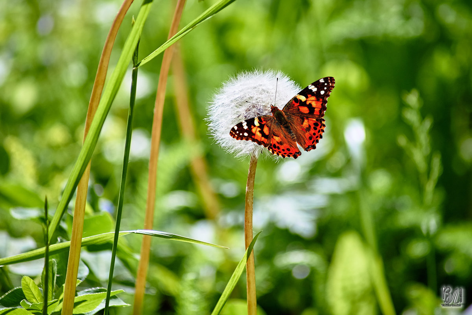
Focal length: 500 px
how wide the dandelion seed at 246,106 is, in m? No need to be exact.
~0.04 m
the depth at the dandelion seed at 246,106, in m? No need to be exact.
~0.24 m
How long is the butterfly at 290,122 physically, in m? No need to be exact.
~0.05 m
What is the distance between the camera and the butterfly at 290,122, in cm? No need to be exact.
~24 cm
